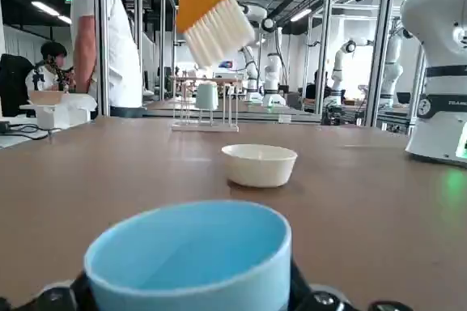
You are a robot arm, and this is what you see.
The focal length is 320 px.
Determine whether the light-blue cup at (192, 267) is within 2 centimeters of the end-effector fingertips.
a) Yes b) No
a) Yes
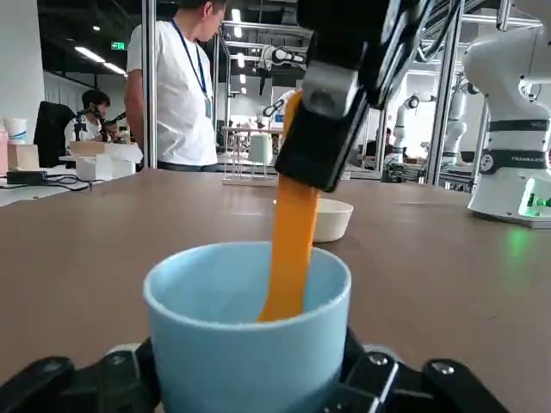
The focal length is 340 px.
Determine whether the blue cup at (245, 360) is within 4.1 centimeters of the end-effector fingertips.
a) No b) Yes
a) No
